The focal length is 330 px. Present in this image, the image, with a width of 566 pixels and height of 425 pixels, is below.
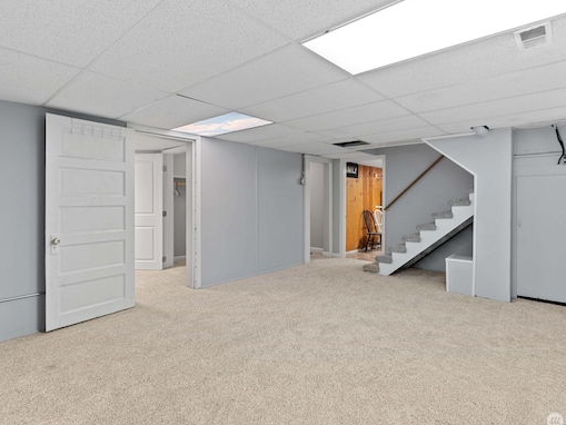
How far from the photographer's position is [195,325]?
3428 mm

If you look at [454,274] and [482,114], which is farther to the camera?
[454,274]

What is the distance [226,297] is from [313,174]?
5.39 metres

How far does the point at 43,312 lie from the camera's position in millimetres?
3258

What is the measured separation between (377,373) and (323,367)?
408 mm

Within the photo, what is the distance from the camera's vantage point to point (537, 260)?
4.44 metres

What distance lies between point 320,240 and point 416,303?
449 cm

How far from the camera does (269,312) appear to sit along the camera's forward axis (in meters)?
3.87

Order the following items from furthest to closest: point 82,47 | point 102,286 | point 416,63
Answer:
point 102,286 > point 416,63 > point 82,47

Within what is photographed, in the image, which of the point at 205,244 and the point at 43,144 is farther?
the point at 205,244

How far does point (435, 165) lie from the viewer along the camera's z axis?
6.18 meters

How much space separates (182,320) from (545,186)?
15.8ft

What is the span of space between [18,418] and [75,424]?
1.24 ft

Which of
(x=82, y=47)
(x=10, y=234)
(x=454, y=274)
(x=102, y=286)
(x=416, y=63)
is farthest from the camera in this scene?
(x=454, y=274)

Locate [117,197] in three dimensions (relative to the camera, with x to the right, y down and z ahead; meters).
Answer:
(-1.92, -0.18, 3.73)

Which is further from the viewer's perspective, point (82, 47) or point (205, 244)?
point (205, 244)

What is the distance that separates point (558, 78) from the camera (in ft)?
8.49

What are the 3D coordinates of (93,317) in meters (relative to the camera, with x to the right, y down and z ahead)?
(-2.07, 1.15, 3.56)

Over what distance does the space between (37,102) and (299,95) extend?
252 centimetres

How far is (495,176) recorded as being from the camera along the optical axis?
4510 millimetres

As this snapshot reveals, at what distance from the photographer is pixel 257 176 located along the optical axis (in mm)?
5699

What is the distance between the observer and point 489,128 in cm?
443

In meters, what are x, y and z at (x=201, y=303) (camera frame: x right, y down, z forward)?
(-1.04, 1.15, 4.17)
